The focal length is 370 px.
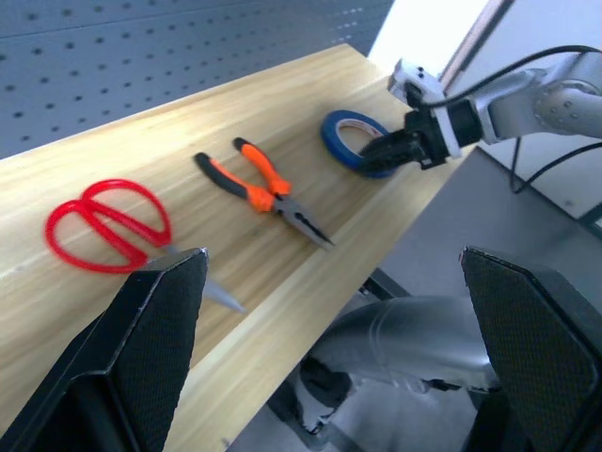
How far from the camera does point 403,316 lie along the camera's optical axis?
0.407 m

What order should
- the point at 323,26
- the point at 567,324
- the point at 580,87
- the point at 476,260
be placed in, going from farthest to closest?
the point at 323,26 > the point at 580,87 > the point at 476,260 > the point at 567,324

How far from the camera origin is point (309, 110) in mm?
494

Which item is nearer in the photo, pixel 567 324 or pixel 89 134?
pixel 567 324

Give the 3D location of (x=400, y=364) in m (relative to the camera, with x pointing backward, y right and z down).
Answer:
(-0.404, 0.111, 0.149)

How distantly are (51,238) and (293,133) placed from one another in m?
0.281

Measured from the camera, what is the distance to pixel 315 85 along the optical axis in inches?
20.98

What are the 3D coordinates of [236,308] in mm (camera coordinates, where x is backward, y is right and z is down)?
(-299, -50, 64)

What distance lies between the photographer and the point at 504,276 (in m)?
0.084

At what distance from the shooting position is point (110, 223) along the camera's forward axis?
30.4 cm

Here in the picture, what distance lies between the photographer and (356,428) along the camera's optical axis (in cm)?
93.8

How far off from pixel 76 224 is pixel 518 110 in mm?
404

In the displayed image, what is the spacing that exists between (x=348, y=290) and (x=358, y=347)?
0.460 feet

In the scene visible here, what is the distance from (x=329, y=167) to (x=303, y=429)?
562 millimetres

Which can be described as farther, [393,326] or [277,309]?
[393,326]

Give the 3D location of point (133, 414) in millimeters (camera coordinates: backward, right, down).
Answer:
(-64, -29, 32)

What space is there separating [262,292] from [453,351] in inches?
7.57

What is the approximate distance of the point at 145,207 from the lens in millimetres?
325

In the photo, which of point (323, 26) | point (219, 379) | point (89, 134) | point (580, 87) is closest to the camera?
point (219, 379)

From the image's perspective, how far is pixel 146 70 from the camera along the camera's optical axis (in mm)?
357

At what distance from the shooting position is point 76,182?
1.036 ft

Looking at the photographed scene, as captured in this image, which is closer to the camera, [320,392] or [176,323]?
[176,323]

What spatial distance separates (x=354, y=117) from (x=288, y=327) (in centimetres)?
31.5
